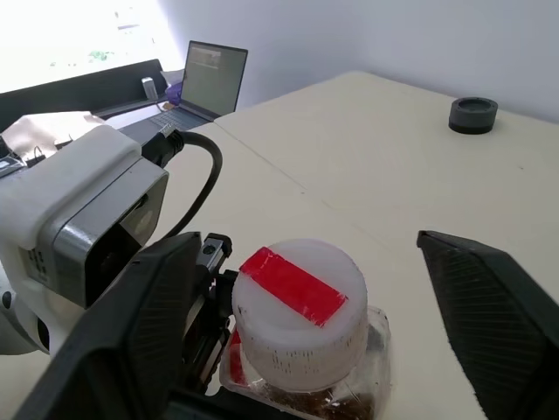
Prompt: Please check if the whitish cap's width goes beyond 0.09 m.
A) No
B) Yes
Response: A

